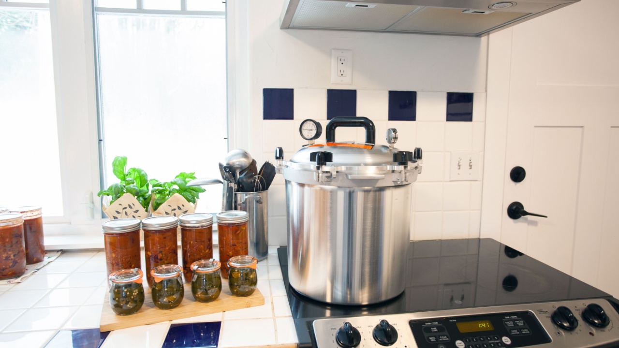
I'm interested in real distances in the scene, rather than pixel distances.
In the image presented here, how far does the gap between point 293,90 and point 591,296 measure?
0.99m

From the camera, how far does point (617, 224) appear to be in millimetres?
1423

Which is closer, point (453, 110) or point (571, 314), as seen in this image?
point (571, 314)

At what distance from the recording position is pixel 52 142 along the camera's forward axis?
133 centimetres

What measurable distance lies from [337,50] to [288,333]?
90 cm

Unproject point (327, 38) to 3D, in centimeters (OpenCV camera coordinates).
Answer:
(6, -45, 123)

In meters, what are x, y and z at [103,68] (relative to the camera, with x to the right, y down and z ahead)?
(-0.74, -0.38, 1.31)

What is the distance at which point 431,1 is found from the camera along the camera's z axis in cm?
90

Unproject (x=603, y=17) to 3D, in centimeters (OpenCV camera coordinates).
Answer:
(109, -58, 136)

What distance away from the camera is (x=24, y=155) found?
132 centimetres

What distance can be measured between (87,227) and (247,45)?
2.86 ft

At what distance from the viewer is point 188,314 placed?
0.79 metres

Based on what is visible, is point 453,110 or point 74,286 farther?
point 453,110

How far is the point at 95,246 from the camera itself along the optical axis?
1226 mm

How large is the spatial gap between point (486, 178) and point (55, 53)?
5.21 ft

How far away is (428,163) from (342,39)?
0.53 m

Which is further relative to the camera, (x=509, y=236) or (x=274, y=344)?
(x=509, y=236)

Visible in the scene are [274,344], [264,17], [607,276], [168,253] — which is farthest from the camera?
[607,276]

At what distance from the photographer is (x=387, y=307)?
810 mm

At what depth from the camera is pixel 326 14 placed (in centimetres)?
105

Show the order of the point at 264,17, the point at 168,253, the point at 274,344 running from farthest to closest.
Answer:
the point at 264,17
the point at 168,253
the point at 274,344

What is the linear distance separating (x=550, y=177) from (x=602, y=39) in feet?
1.79

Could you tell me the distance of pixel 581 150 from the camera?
1380 mm
